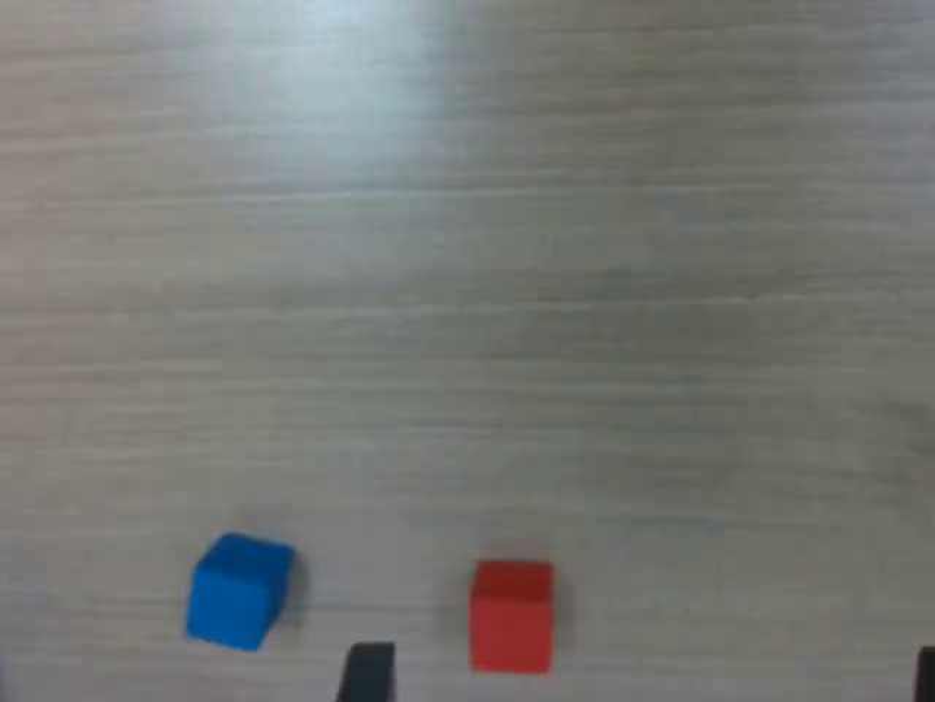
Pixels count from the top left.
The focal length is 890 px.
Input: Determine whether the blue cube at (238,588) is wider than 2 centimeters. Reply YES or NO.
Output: YES
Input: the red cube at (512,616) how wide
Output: Approximately 2.6 centimeters.
